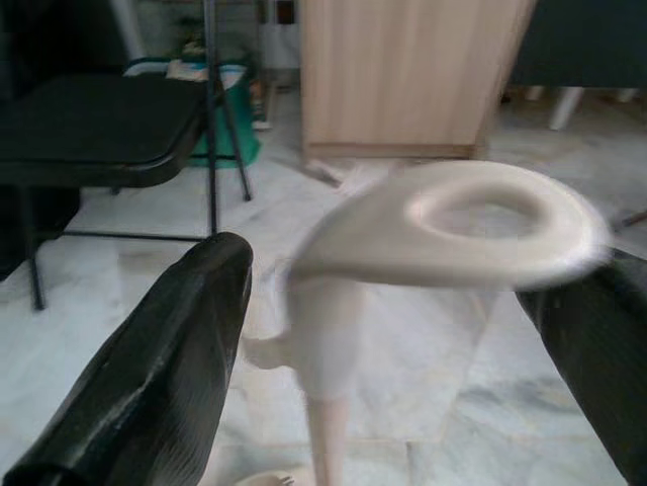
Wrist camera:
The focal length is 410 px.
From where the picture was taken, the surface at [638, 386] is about 67 millimetres away.
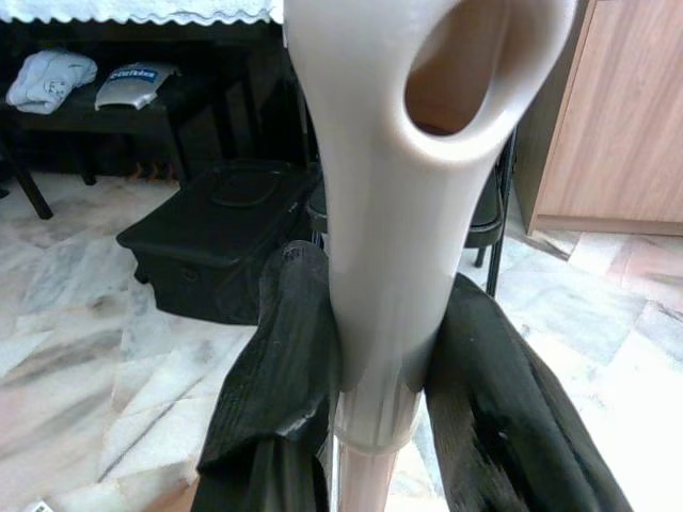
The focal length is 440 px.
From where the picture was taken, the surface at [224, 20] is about 1020 millimetres away.
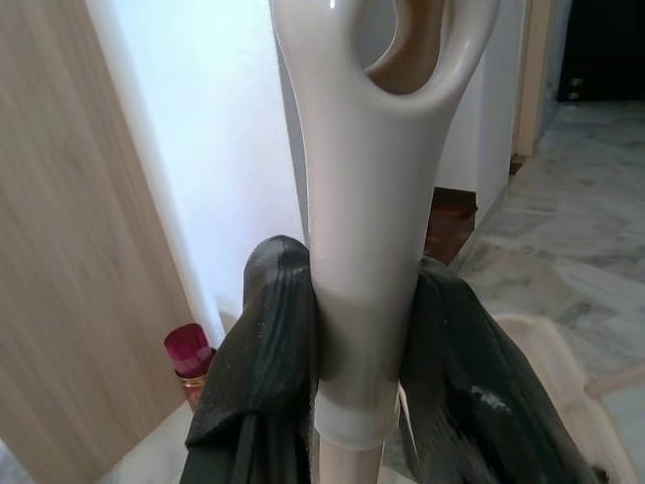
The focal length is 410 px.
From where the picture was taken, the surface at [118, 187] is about 896 millimetres away.
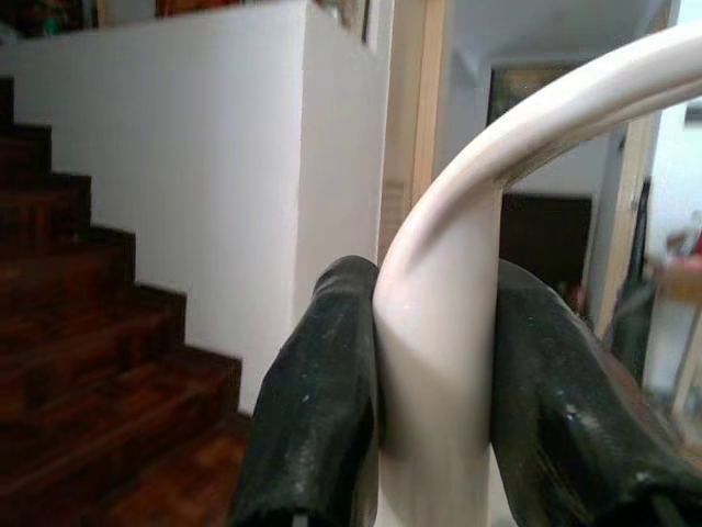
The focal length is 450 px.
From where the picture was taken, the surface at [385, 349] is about 70 millimetres away.
